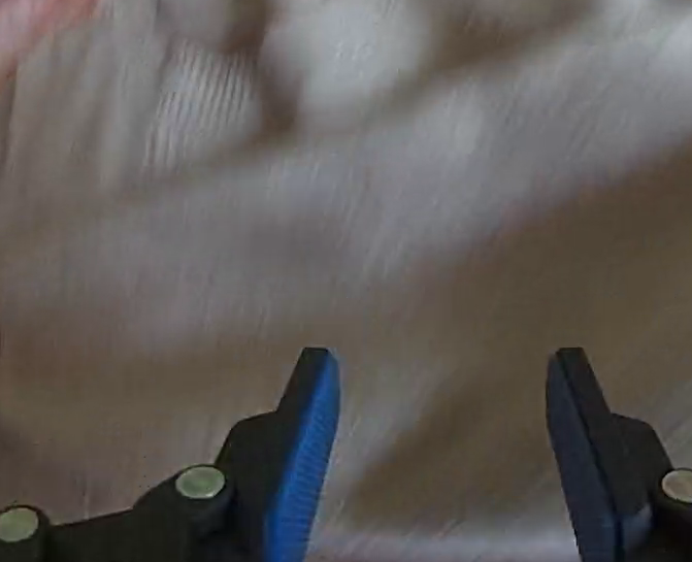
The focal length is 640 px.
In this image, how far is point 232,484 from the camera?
0.087 meters

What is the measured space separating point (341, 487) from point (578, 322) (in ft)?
0.279

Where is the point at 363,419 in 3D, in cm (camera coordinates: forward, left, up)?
(19.4, -0.5, -4.3)

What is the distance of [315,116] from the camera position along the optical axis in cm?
24.1

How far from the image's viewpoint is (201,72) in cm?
29.0

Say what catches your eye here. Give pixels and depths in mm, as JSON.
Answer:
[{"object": "sweater", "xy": [447, 184], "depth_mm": 207}]

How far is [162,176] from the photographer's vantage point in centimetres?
28.5

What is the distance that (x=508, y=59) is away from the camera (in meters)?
0.197

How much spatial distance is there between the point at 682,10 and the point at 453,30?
8.5cm

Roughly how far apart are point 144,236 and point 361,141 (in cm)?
11.4

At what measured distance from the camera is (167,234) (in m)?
0.270

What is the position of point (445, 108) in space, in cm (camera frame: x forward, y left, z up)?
(21.0, -3.3, 5.9)

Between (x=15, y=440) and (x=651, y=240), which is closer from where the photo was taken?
(x=651, y=240)

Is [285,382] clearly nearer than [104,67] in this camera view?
Yes

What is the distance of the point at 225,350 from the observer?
23.1 centimetres

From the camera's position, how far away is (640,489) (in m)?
0.077

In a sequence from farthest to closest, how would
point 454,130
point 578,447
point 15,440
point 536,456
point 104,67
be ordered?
point 104,67 → point 15,440 → point 454,130 → point 536,456 → point 578,447

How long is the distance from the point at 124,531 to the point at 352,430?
12.1cm
